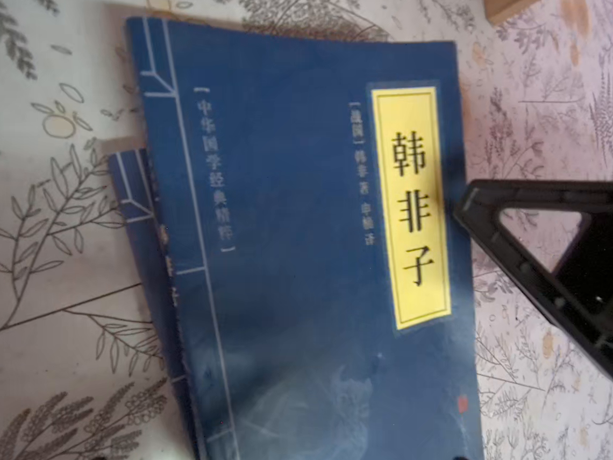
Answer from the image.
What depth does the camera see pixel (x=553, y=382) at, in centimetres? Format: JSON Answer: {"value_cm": 29.9}
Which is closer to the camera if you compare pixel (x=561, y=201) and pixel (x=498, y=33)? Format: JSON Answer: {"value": "pixel (x=561, y=201)"}
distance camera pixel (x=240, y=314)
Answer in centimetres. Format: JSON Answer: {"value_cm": 11.4}
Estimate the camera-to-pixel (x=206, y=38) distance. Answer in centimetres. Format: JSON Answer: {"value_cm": 11.6}
